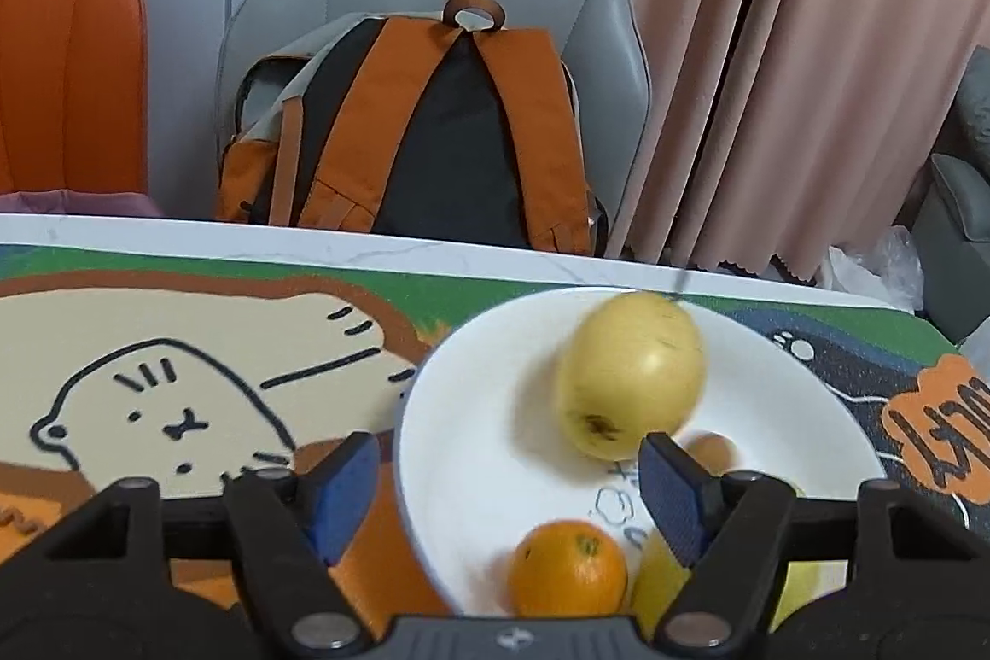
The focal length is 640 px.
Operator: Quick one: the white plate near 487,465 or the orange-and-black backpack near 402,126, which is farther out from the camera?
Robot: orange-and-black backpack
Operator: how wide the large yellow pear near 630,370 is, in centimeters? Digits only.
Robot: 5.6
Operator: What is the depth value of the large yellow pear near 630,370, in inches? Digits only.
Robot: 9.2
